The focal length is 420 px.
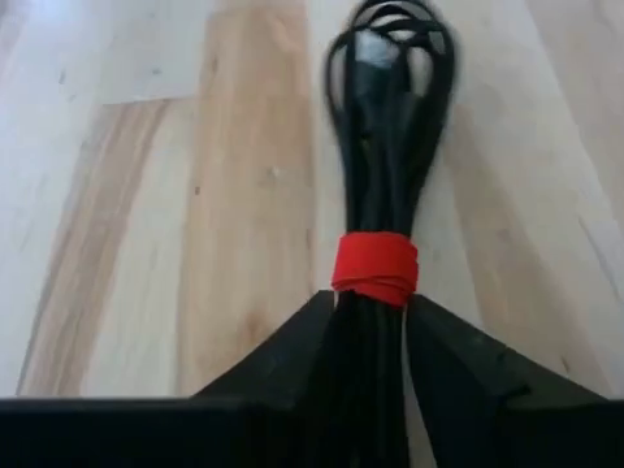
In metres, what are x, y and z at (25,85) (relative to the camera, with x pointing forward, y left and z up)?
(0.173, 0.114, 0.059)

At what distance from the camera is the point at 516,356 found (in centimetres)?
6.9

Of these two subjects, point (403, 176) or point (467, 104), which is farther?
point (467, 104)

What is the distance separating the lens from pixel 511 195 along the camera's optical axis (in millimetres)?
131

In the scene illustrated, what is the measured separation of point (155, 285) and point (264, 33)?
11.2 centimetres

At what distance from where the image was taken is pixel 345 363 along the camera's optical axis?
9.5 cm

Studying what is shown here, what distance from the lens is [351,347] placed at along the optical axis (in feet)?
0.319

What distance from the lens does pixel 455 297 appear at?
4.66 inches

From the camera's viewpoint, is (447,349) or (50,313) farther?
(50,313)

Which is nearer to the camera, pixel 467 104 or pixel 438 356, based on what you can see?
pixel 438 356

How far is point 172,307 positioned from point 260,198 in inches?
1.71

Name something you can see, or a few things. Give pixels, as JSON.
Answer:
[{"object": "red band", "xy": [375, 265]}]

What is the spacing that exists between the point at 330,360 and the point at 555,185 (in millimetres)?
96

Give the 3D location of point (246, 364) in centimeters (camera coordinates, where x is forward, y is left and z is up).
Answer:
(6.9, 1.1, -2.1)

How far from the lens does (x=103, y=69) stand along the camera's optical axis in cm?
17.3

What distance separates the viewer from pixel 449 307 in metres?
0.117

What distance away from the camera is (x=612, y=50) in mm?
155

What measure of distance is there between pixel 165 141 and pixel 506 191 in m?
0.118
